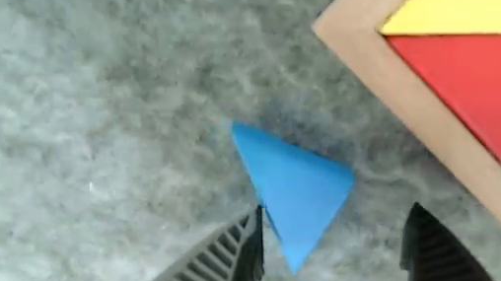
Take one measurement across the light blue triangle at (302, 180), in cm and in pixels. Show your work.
Physical size ≈ 2.2 cm
Opposite edges: (259, 200), (341, 163)
Size in the image = √((341 − 259)² + (200 − 163)²) = 90 px
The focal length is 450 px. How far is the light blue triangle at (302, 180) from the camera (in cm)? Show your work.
Depth = focal length × physical size / size in the image = 450 × 2.2 / 90 = 11.0 cm
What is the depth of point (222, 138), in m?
0.114
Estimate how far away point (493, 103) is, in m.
0.100
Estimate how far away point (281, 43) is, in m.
0.105
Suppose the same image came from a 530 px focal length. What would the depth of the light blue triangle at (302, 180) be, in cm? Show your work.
Depth = focal length × physical size / size in the image = 530 × 2.2 / 90 = 13.0 cm
